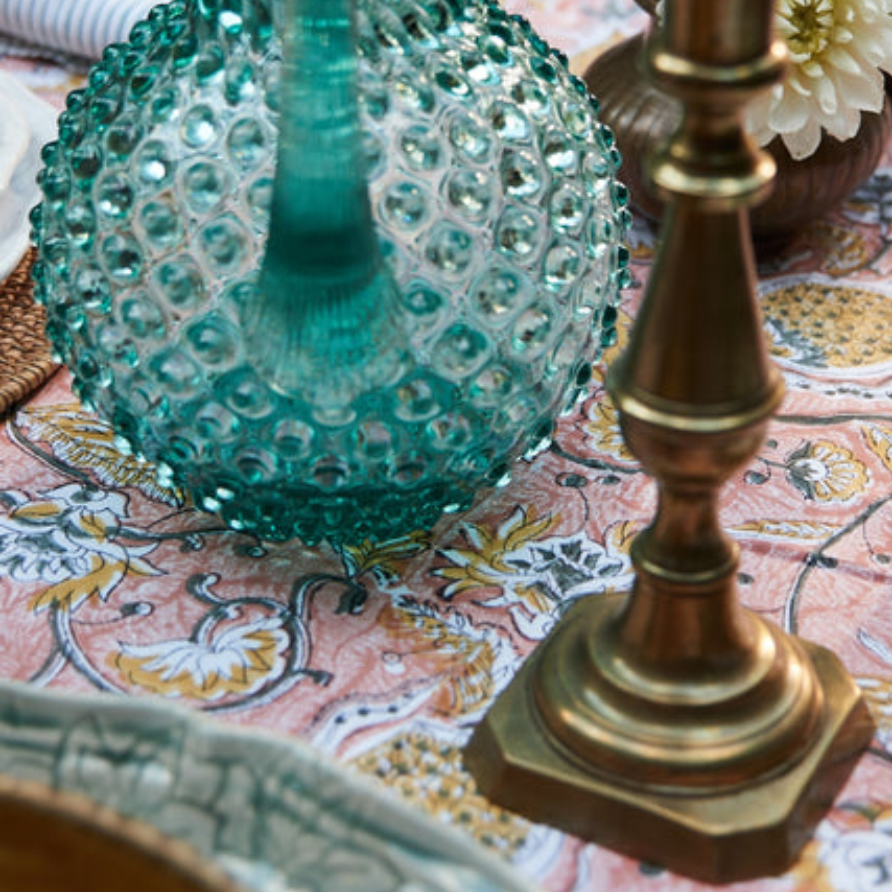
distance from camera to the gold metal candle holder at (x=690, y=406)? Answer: Its depth is about 69.3 centimetres.
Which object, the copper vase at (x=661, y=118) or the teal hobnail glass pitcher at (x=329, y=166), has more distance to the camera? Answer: the copper vase
